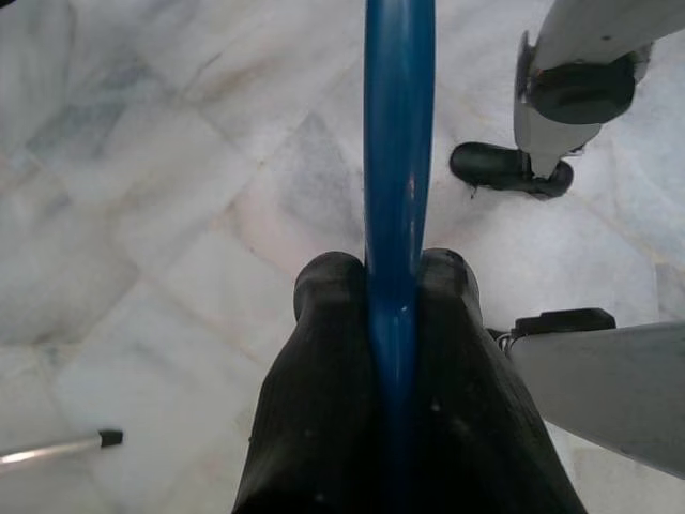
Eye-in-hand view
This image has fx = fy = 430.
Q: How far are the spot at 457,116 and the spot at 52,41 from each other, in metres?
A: The direct distance between the spot at 457,116 and the spot at 52,41 works out to 0.819 m.
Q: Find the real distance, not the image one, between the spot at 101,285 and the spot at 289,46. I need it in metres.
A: The distance from the spot at 101,285 to the spot at 289,46 is 0.554 m.
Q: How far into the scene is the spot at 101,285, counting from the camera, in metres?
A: Relative to the camera, the spot at 101,285 sits at a depth of 0.791 m.
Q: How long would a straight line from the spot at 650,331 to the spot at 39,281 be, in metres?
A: Between the spot at 650,331 and the spot at 39,281, the distance is 0.957 m.
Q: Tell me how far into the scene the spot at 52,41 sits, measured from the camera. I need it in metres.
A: In camera coordinates, the spot at 52,41 has a depth of 0.859 m.
